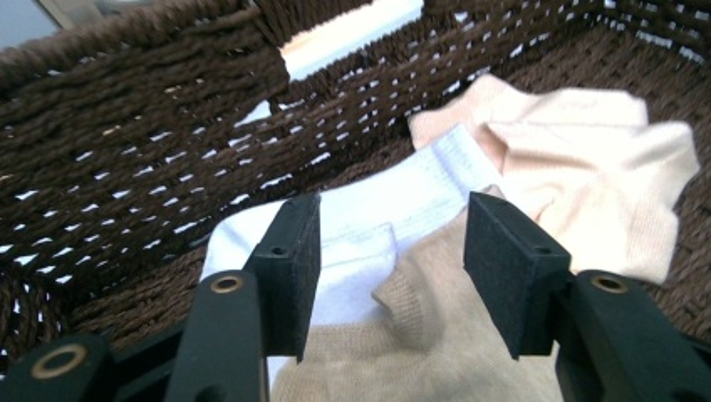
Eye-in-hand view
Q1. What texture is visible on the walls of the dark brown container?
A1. The walls have a coarse woven texture with small gaps between the strands.

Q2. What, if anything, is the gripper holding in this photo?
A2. The gripper does not appear to be holding anything, as its two fingers are spread apart.

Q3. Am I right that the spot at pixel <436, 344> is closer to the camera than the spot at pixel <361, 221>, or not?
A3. Yep

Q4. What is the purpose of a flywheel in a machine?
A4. A flywheel stores rotational energy and helps to keep the machine's speed steady.

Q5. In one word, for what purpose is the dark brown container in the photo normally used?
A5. Storage

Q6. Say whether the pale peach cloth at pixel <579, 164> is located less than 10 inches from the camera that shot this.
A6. Yep

